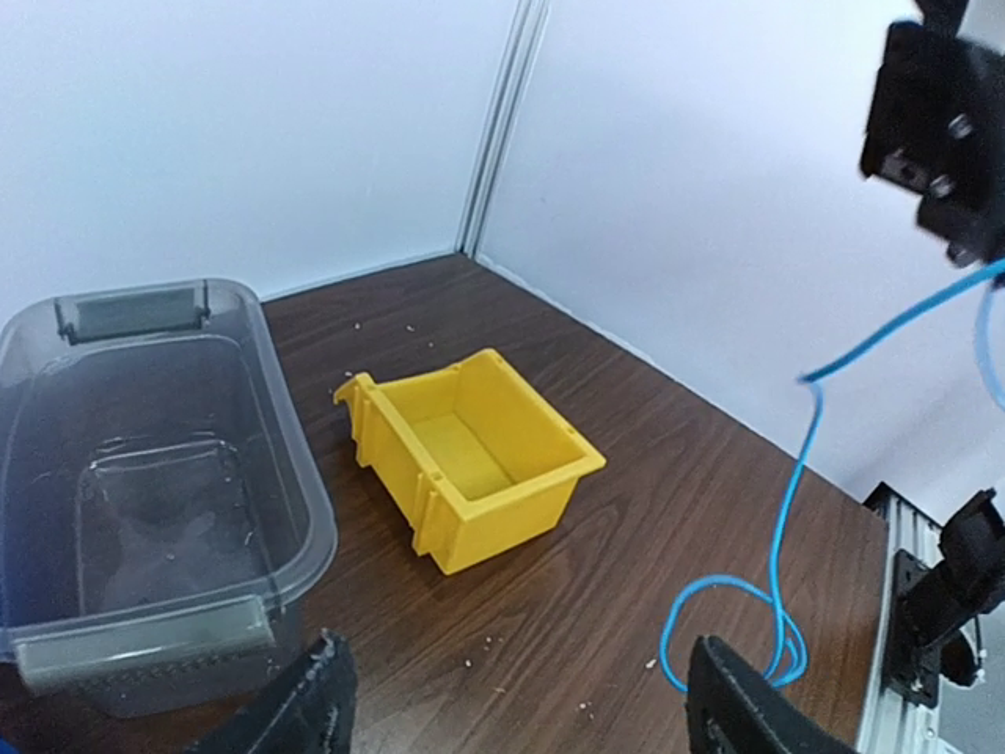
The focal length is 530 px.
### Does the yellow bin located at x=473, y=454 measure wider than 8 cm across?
Yep

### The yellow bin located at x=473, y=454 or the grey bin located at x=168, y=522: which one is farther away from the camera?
The yellow bin, I'd say.

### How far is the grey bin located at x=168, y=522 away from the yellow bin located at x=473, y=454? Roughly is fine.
I get 25 cm.

